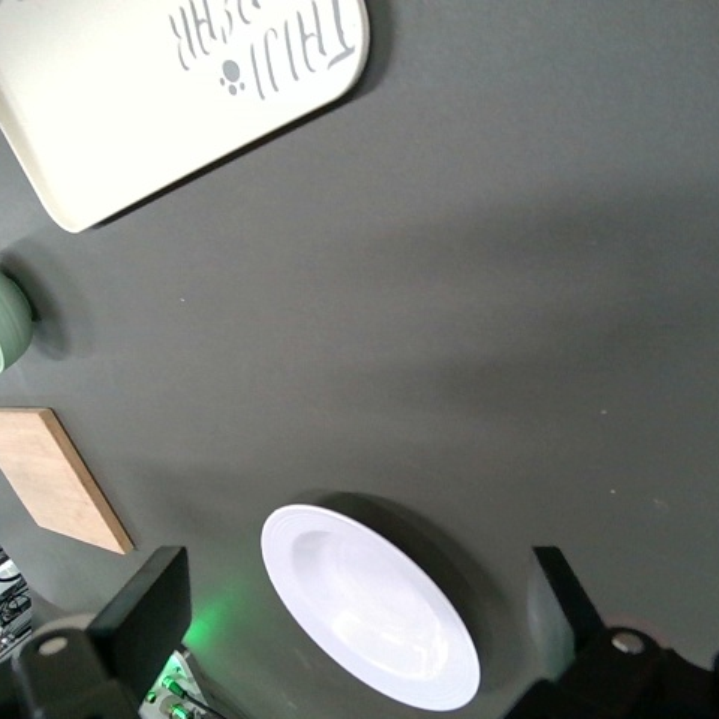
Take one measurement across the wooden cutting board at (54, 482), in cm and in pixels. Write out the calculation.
Real size ~ 25.2 cm
Opposite edges: (6, 409), (97, 546)
Apparent size = sqrt((97 - 6)**2 + (546 - 409)**2) = 164 px
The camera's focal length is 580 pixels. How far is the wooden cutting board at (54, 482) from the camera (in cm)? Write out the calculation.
Distance = focal length * real size / apparent size = 580 * 25.2 / 164 = 89.1 cm
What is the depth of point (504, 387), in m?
0.34
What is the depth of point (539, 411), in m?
0.33
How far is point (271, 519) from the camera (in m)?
0.49
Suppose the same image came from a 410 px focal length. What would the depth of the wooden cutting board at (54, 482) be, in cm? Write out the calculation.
Distance = focal length * real size / apparent size = 410 * 25.2 / 164 = 63.0 cm
